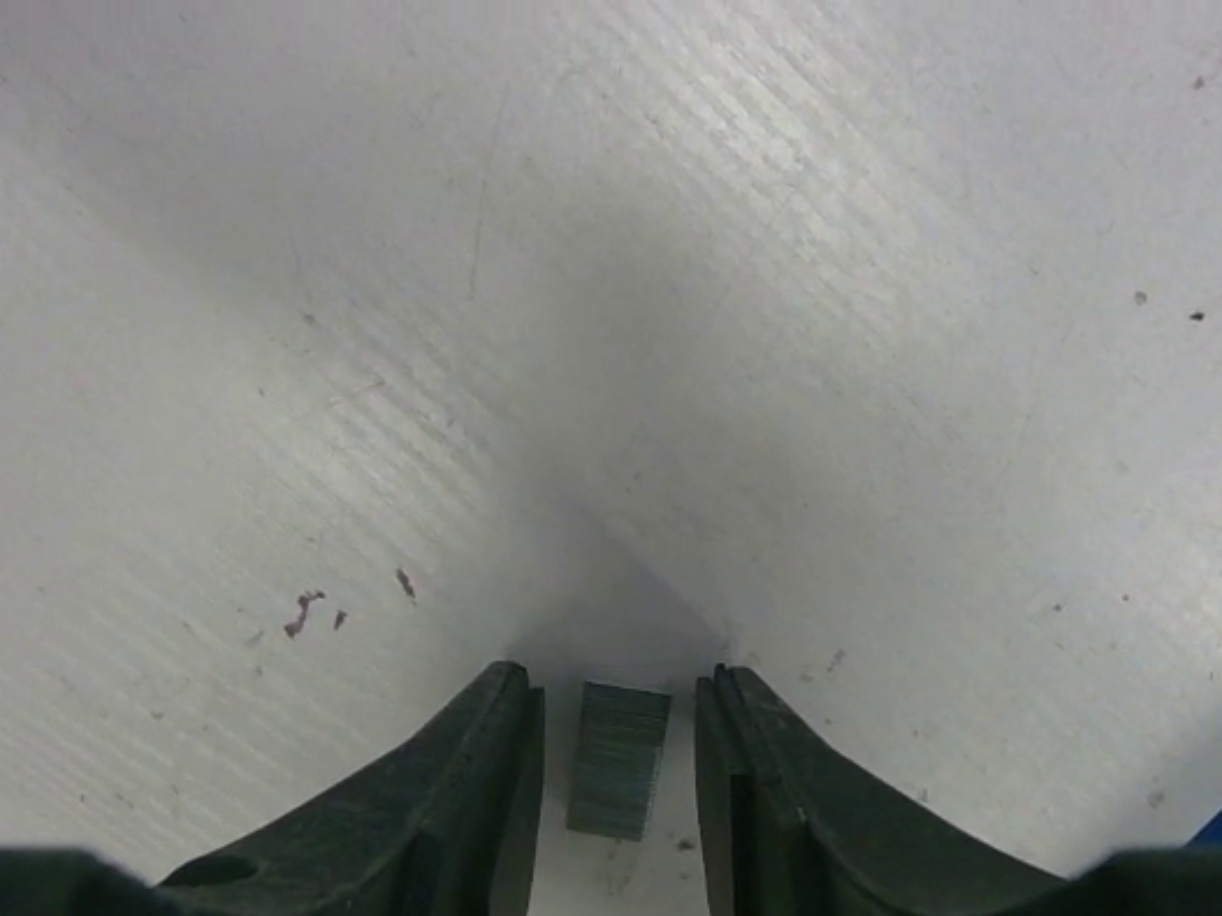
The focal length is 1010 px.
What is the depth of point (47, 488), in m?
0.144
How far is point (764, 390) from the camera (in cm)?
13.9
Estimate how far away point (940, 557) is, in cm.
14.5
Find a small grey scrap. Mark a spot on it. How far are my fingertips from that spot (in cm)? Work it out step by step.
Where the fingertips would meet: at (614, 678), depth ≈ 14.9 cm
Small grey scrap: at (624, 717), depth ≈ 15.2 cm
Forward = object depth − fingertip depth = 15.2 − 14.9 = 0.3 cm
Right of the fingertips ≈ 0.1 cm
Down from the fingertips ≈ 0.6 cm
Straight-line distance = √(forward² + right² + down²) = √(0.3² + 0.1² + 0.6²) = 0.7 cm
